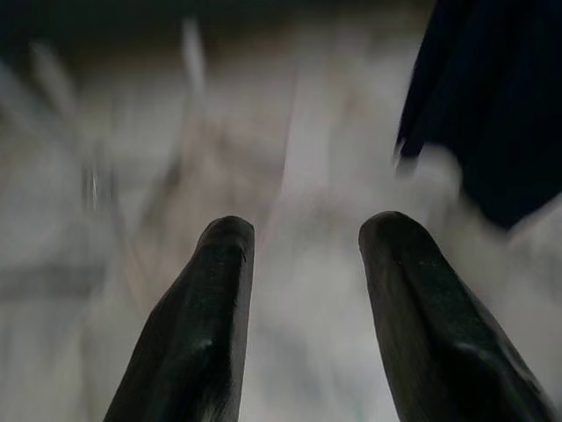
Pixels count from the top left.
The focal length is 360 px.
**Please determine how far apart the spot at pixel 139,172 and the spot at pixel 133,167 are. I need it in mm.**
Around 25 millimeters, point to point.

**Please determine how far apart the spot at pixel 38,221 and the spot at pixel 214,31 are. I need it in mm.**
Around 618 millimeters, point to point.

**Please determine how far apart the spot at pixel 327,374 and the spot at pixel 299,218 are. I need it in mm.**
Around 328 millimeters, point to point.

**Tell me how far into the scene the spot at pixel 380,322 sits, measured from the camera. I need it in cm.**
The depth is 8.4 centimeters.

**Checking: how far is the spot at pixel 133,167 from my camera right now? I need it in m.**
Approximately 0.903 meters.

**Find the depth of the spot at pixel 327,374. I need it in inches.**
Close to 25.6 inches.

